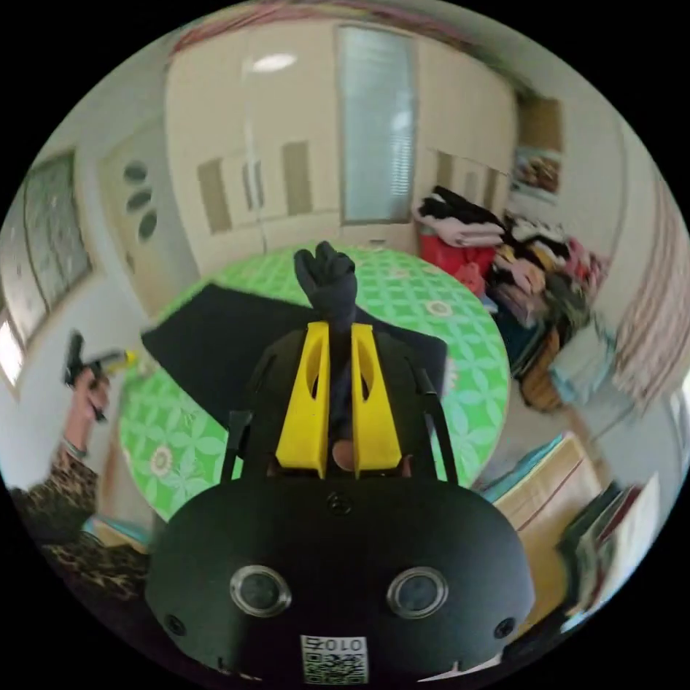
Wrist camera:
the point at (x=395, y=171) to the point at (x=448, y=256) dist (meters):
0.636
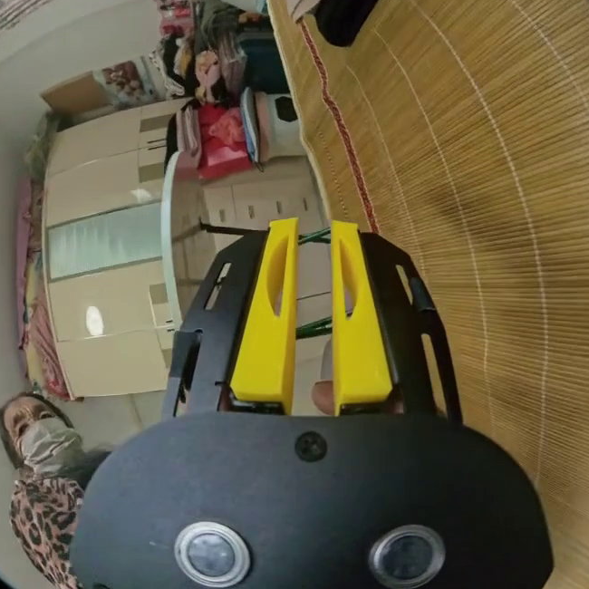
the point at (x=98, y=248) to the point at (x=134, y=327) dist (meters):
0.669
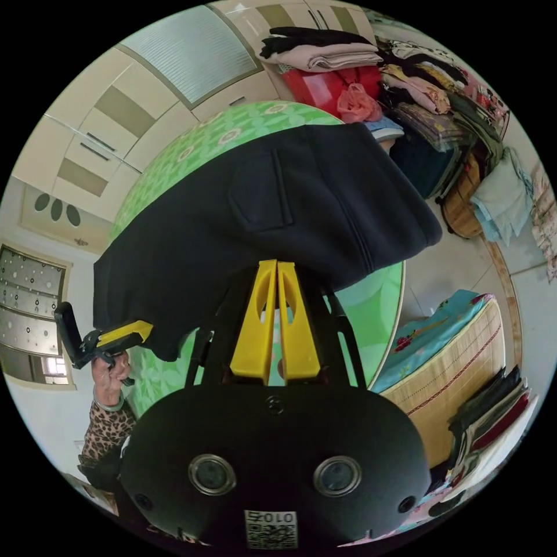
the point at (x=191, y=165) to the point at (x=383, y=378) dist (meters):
0.883
